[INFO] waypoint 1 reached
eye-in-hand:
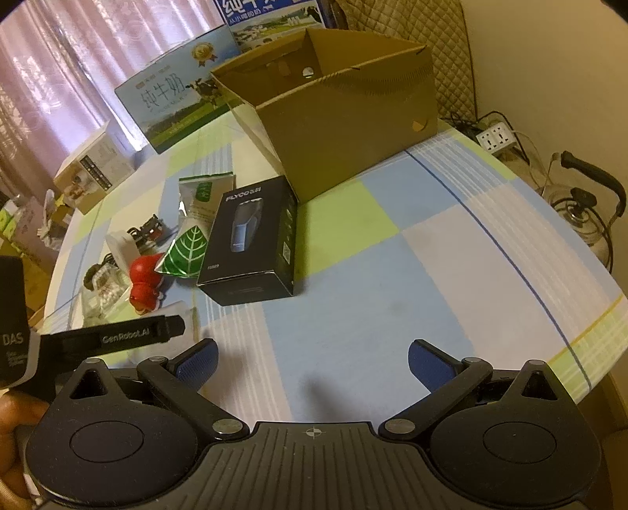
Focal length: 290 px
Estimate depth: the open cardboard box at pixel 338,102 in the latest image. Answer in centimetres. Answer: 25.6
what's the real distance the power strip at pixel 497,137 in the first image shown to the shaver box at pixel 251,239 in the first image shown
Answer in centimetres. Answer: 76.9
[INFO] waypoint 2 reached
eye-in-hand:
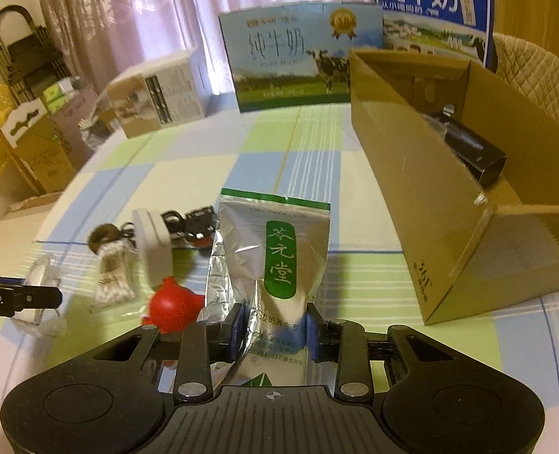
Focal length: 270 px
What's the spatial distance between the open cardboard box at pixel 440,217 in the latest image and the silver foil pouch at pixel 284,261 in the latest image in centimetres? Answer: 11.0
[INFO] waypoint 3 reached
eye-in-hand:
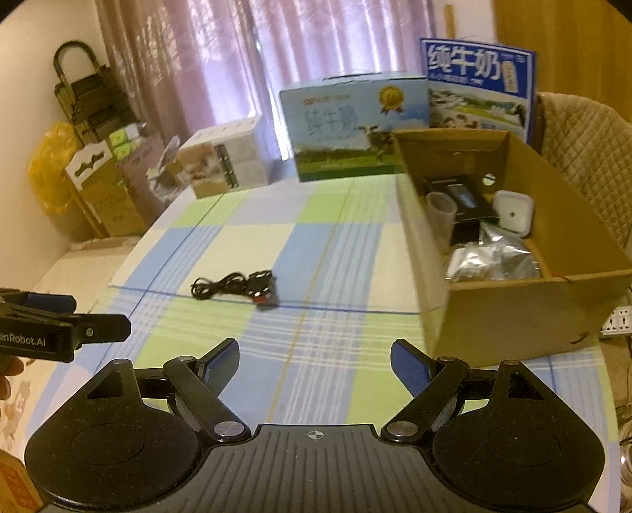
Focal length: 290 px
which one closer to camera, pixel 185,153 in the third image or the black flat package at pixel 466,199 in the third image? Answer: black flat package at pixel 466,199 in the third image
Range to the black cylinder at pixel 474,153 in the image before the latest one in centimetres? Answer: 27.0
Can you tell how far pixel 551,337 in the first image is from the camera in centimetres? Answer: 17.0
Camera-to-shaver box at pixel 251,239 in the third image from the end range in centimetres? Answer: 25.9
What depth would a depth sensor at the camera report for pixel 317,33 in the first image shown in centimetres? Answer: 41.0
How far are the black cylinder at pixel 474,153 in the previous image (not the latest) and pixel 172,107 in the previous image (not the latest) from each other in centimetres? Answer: 50.9
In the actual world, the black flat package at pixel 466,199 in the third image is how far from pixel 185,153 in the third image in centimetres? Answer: 55.5
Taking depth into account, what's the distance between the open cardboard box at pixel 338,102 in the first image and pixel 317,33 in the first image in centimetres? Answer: 31.4
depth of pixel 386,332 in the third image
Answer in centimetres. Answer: 32.1
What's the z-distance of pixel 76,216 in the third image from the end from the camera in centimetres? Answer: 58.5
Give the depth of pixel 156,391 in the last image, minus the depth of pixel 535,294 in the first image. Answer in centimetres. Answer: -11.6
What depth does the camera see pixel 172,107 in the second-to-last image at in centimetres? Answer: 47.5
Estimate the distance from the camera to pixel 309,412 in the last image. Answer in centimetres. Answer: 26.9
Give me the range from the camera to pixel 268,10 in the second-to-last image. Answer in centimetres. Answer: 34.8
